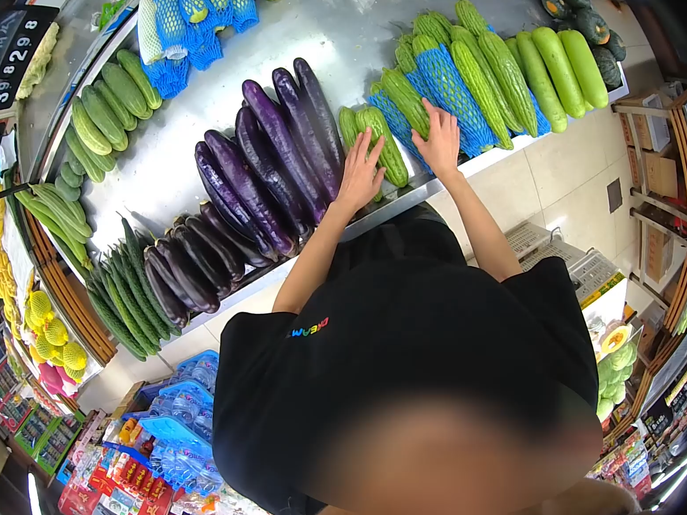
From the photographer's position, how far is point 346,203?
1.654ft

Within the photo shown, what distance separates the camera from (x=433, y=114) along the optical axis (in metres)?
0.42

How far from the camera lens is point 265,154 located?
1.695 ft

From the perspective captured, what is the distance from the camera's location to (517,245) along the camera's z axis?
48.05 inches

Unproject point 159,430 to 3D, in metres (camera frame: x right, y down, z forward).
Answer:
(-1.449, 1.387, 1.459)

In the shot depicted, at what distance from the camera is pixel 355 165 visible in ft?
1.68

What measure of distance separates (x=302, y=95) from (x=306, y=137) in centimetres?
9.3

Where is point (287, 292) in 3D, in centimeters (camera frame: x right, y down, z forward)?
(-9.1, 5.7, 43.7)

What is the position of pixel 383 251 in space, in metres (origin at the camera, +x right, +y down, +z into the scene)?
(0.074, -0.011, 0.493)

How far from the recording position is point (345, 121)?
0.53m

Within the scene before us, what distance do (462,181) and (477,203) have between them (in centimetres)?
5.2

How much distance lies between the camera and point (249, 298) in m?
0.72

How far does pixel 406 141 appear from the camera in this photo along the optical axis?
1.796 feet

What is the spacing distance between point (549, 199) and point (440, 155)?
1.43 metres

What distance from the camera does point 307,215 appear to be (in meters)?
0.59
